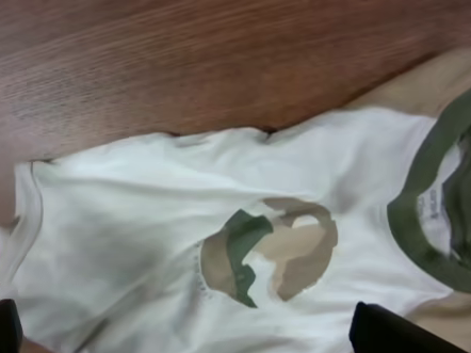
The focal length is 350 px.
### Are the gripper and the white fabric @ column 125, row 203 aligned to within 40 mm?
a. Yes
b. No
b

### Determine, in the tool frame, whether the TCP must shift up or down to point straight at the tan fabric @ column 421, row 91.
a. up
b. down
a

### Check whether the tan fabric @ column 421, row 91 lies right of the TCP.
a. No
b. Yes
b

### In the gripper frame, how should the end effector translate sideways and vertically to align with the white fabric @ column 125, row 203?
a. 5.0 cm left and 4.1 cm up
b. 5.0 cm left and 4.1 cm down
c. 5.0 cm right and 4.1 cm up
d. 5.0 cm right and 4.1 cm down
b

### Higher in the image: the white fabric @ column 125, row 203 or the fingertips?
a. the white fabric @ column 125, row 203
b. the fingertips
a

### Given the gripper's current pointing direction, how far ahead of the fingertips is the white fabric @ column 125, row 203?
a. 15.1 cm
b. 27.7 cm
a

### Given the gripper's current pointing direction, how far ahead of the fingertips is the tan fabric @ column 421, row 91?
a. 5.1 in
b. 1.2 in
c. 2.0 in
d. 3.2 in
a

